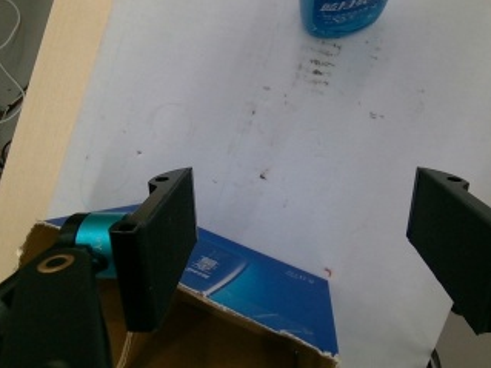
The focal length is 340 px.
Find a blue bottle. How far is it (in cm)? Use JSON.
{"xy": [334, 17], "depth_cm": 33.7}
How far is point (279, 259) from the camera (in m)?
0.40
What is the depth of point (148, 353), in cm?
34.8
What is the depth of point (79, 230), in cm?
8.1
